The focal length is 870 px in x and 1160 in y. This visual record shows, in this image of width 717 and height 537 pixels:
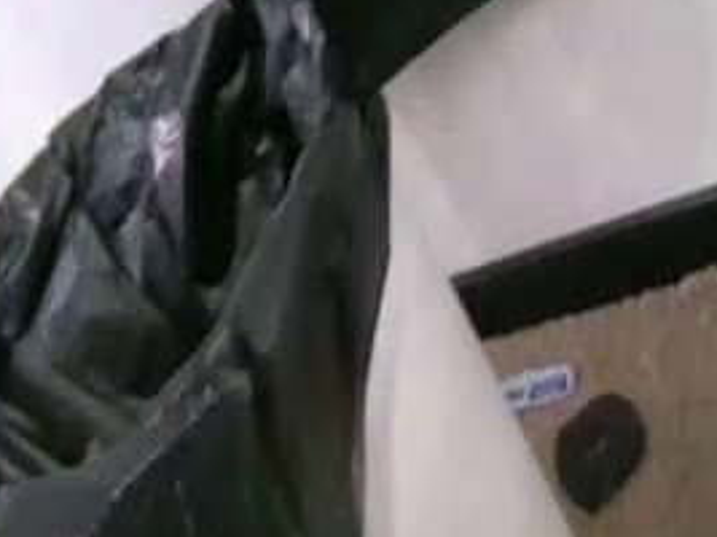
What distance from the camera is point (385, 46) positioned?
541 mm

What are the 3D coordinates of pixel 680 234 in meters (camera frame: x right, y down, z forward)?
(0.223, -0.018, 0.587)

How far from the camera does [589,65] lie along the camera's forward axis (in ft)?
1.80

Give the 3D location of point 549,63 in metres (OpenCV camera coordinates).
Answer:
(0.121, -0.097, 0.557)

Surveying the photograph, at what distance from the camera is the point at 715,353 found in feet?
1.82

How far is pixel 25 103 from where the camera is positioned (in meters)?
0.70

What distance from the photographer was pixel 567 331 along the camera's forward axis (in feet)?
2.11

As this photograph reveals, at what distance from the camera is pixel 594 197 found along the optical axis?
601 millimetres

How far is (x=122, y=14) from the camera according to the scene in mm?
631

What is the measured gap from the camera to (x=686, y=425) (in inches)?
21.16

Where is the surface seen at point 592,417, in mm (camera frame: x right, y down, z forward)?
(159, 77, 581)

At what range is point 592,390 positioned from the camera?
23.61 inches
